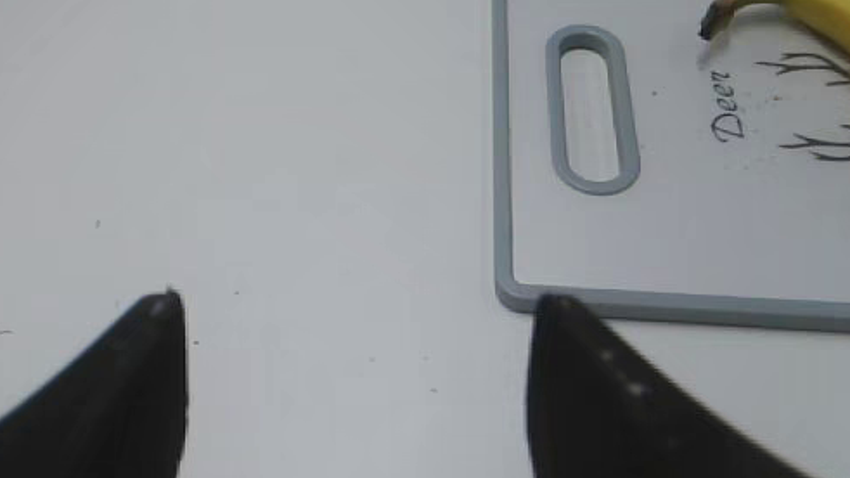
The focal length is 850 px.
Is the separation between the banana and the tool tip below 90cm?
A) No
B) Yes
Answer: B) Yes
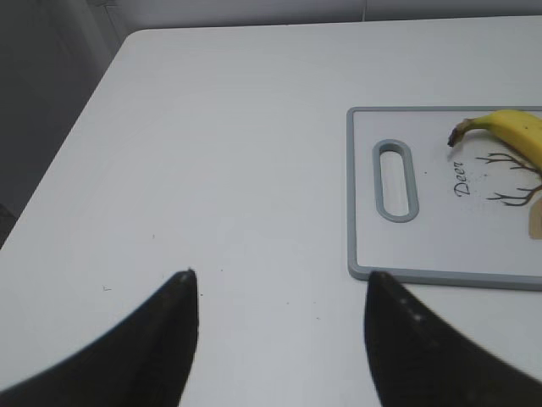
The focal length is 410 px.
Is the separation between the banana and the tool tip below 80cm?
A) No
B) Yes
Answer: B) Yes
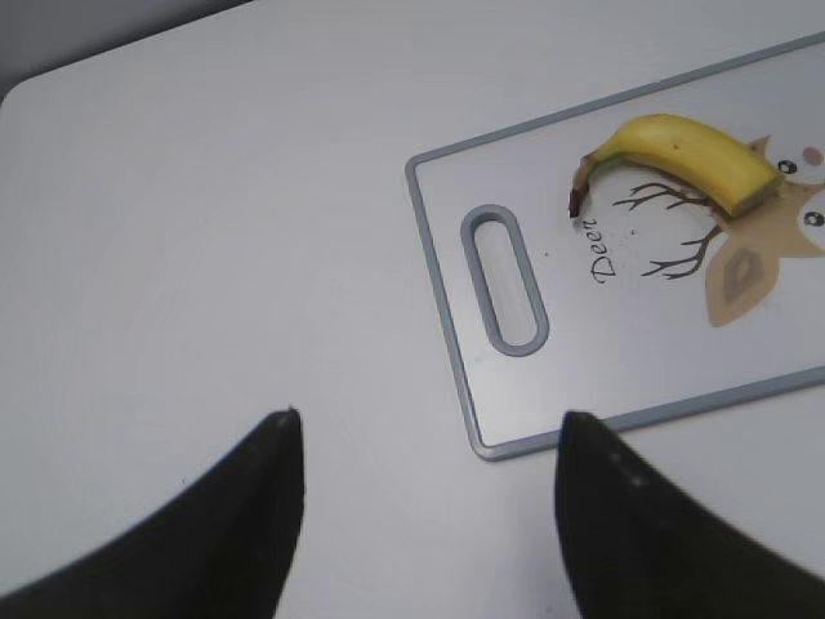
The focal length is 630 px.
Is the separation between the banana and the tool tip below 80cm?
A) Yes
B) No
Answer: A) Yes
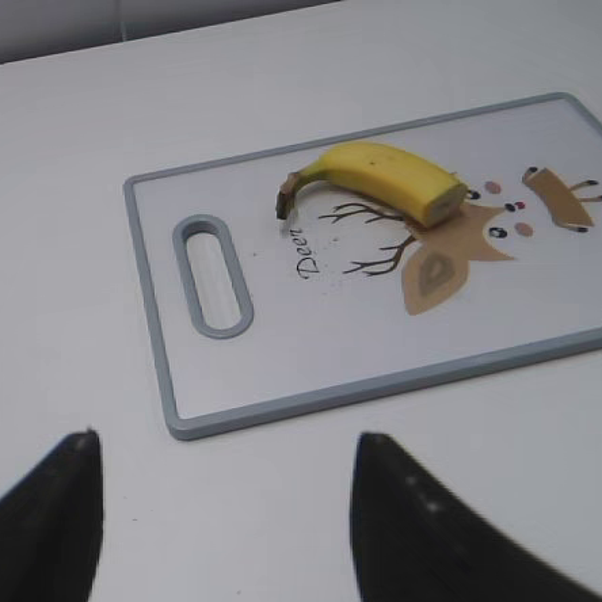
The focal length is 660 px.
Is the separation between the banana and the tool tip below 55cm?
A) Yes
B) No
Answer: A) Yes
